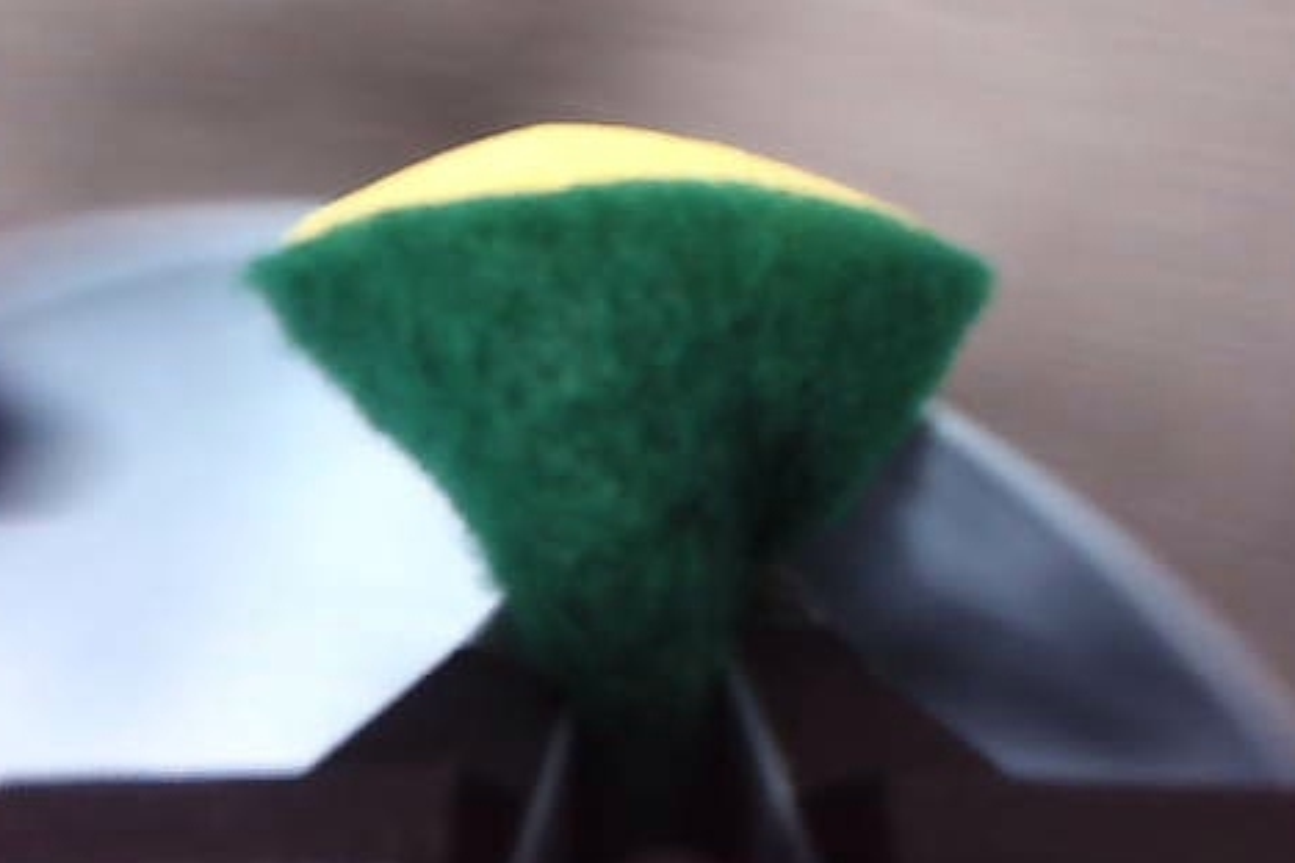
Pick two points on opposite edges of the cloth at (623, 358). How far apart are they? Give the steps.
Real size ≈ 4.7 cm
Endpoints: (391, 174), (827, 519)
Apparent size = sqrt((827 - 391)^2 + (519 - 174)^2) = 556 px
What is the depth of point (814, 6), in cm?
29.2
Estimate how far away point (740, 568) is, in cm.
9.7
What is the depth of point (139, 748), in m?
0.206
